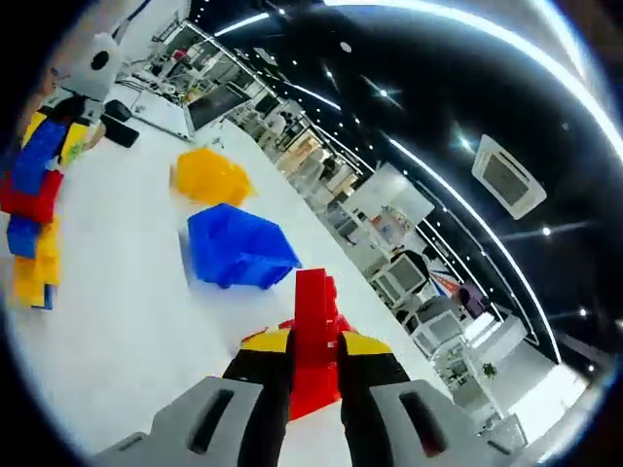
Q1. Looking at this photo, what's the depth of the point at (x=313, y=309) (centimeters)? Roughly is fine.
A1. Maybe 12 cm.

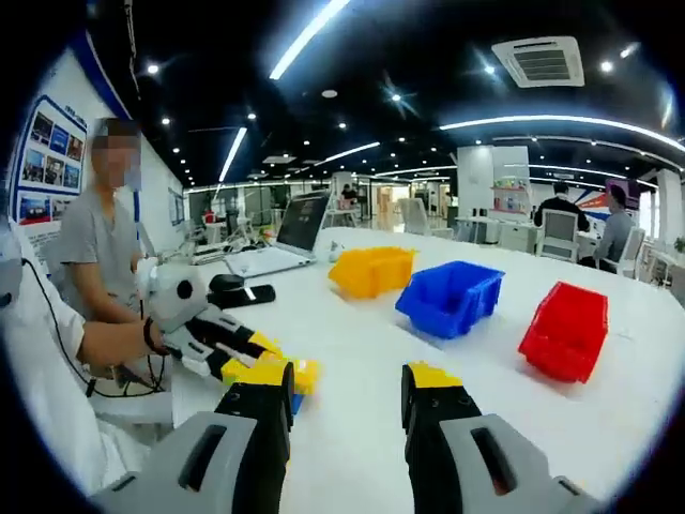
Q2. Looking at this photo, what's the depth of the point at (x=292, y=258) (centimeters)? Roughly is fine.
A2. Maybe 76 cm.

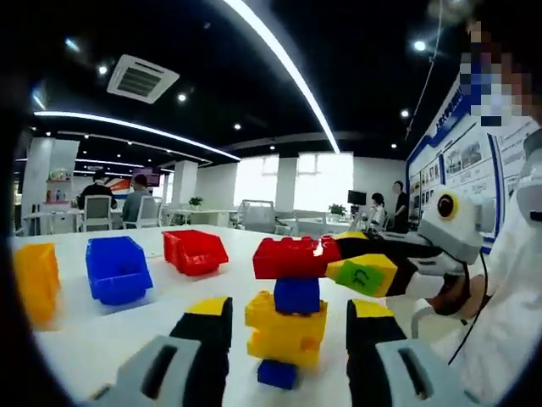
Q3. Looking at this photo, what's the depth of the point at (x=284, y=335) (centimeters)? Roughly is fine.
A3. Maybe 11 cm.

